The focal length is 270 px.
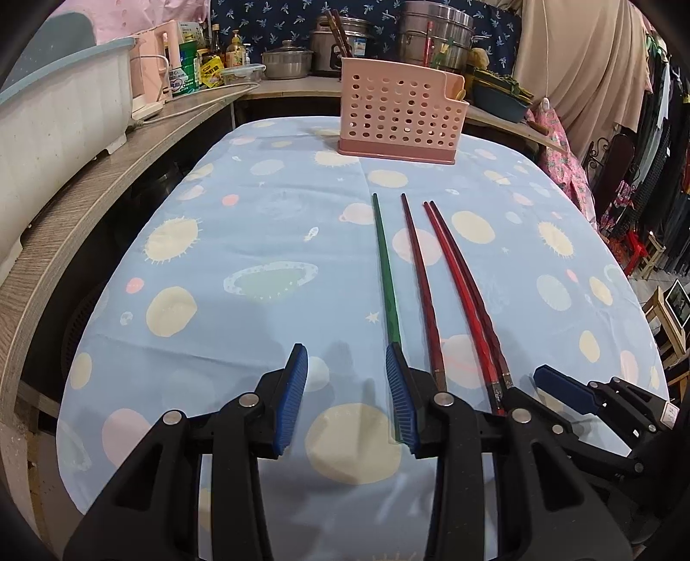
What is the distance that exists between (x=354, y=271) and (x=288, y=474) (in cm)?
15.4

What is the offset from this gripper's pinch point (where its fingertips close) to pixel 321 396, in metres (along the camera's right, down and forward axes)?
(-0.014, 0.035, 0.016)

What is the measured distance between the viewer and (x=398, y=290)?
7.92 inches

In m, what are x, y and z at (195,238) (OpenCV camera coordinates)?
(-0.146, -0.040, 0.226)

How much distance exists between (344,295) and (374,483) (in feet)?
0.426

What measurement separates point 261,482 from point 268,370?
0.071m

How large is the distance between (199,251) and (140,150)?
202mm

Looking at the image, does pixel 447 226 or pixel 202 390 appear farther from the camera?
pixel 447 226

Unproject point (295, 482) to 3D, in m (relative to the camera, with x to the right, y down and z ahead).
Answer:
(-0.027, 0.110, 0.112)

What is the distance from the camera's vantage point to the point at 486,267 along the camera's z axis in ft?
0.732

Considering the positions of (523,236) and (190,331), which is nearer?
(190,331)

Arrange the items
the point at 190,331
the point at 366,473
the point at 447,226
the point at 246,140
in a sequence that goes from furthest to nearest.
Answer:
the point at 246,140 → the point at 447,226 → the point at 190,331 → the point at 366,473

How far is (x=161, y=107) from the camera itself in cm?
37.0

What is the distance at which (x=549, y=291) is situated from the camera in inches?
8.27

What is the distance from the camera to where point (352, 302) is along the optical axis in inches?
7.54

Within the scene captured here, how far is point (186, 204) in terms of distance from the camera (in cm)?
26.1

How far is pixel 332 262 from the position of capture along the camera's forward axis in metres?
0.216

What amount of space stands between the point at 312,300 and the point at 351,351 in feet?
0.156

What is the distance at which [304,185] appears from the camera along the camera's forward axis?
0.953ft

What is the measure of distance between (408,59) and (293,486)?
106.9 cm

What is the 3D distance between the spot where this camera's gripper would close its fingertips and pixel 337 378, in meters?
0.036

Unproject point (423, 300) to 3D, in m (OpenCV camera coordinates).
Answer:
(0.059, 0.016, 0.194)

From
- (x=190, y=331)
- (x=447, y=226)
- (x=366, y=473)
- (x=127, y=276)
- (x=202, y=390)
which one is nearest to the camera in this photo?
(x=366, y=473)

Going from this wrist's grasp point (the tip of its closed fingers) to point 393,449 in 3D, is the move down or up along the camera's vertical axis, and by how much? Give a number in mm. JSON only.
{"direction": "down", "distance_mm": 62}

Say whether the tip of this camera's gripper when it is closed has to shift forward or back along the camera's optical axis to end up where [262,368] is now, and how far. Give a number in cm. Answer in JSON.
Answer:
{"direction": "forward", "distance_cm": 2.5}

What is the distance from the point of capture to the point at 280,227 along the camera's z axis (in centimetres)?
24.0

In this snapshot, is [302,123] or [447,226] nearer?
[447,226]
